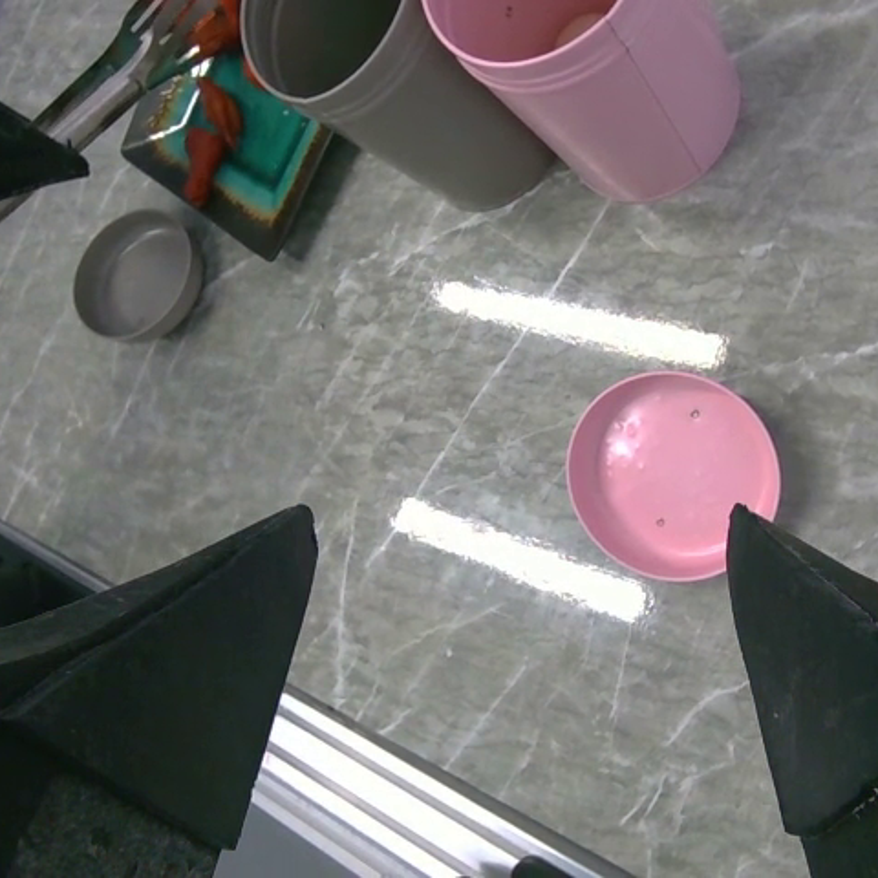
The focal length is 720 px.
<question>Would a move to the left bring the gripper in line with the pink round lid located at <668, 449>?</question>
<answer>nope</answer>
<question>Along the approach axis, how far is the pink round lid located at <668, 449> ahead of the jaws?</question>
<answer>16.5 cm</answer>
